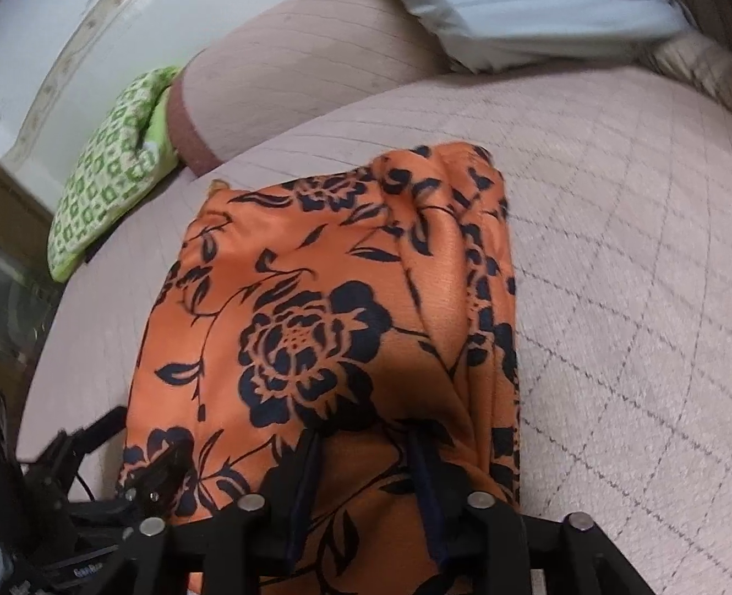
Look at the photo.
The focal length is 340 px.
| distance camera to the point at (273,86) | 438 millimetres |
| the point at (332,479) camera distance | 91 millimetres |
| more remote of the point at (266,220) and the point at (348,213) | the point at (266,220) |
